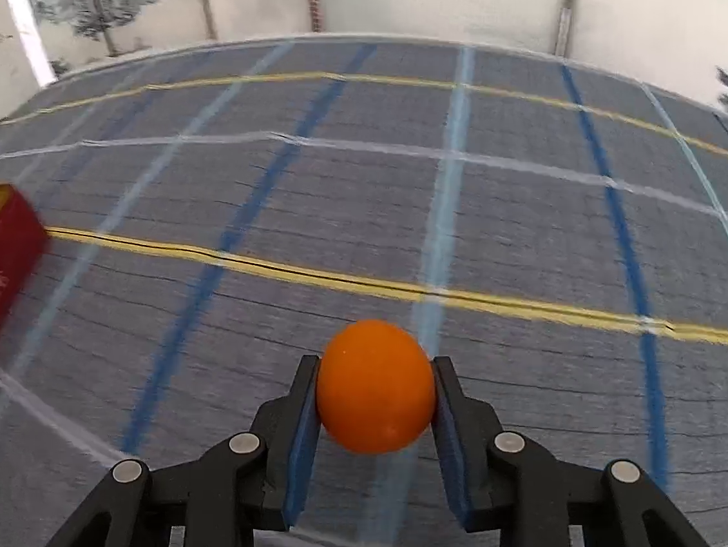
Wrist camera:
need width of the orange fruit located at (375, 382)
3.1 centimetres.
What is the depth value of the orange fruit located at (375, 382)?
9.7 centimetres.
